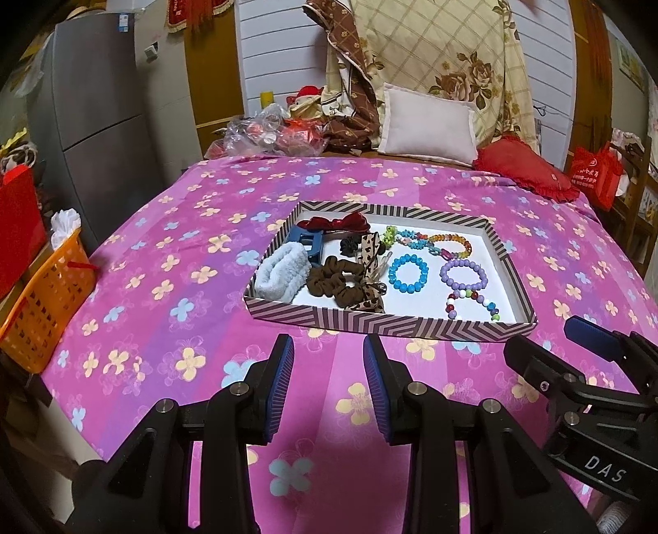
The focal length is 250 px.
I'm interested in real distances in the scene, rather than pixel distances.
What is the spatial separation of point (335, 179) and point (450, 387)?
1.706 feet

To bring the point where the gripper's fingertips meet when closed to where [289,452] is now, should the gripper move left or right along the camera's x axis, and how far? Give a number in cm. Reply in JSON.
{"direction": "left", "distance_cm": 3.3}

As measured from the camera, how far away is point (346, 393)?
0.21 m

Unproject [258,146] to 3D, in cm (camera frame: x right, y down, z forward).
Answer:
(-25.7, -47.2, 81.4)

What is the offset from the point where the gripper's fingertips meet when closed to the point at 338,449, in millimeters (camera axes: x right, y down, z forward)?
(8, 109, 42)

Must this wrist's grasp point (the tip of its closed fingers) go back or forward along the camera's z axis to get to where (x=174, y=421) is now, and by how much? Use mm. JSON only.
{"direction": "back", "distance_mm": 72}

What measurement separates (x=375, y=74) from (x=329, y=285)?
1.01m

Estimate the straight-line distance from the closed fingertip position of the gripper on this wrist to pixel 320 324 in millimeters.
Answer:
131

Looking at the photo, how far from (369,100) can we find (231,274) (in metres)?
0.92

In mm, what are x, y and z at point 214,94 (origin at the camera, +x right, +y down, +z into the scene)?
(-610, -967, 988)

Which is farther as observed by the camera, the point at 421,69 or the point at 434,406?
the point at 421,69

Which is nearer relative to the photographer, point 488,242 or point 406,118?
point 488,242

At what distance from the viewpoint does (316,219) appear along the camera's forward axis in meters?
0.34

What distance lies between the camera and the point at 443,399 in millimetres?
68

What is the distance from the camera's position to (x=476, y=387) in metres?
0.20

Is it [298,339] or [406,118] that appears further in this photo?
[406,118]

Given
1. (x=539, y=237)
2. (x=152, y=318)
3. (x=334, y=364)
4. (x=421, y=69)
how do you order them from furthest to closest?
(x=421, y=69), (x=539, y=237), (x=152, y=318), (x=334, y=364)

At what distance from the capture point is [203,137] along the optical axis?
3.819 feet

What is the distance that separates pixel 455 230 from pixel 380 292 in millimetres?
208

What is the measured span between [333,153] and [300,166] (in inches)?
10.98

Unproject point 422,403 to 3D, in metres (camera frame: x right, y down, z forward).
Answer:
(0.029, 0.040, 0.067)

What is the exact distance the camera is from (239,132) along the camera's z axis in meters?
0.78

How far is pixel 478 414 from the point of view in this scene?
2.39 inches

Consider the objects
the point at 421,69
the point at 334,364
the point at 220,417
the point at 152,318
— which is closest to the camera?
the point at 220,417

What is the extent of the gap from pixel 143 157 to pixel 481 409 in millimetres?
1545

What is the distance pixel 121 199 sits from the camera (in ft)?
2.97

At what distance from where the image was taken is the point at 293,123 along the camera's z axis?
876 millimetres
